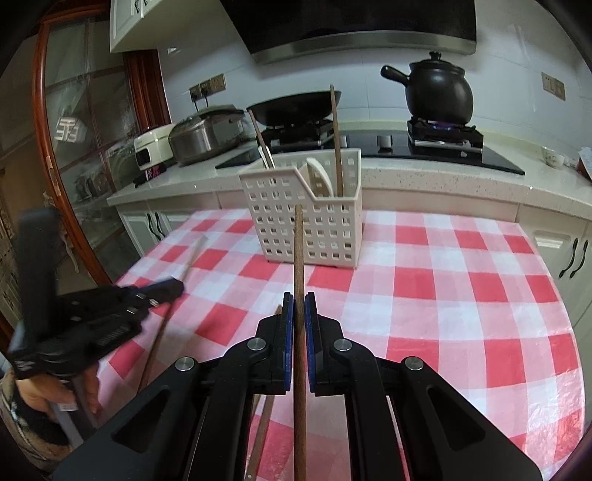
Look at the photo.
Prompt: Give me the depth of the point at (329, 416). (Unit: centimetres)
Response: 15 centimetres

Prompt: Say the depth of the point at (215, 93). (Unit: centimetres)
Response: 95 centimetres

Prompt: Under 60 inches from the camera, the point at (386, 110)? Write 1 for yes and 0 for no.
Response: 1

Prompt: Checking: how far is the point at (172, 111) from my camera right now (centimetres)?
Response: 108 centimetres

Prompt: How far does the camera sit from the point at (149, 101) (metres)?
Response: 1.01 metres

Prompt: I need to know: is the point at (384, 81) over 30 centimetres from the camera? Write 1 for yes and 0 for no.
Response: 1

